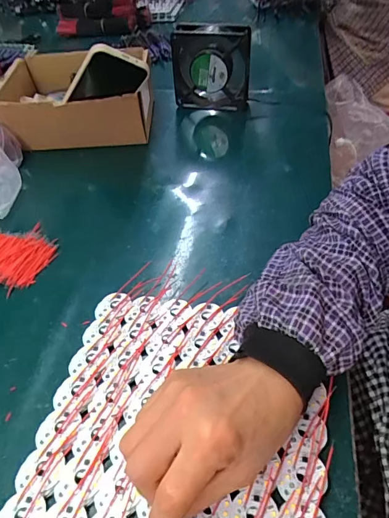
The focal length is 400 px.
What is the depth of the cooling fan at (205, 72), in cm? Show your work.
Edges: (211, 23), (211, 110)
Actual size ~ 14.2 cm
Size in the image = 110 - 23 = 87 px
Depth = focal length * actual size / size in the image = 400 * 14.2 / 87 = 65.3 cm
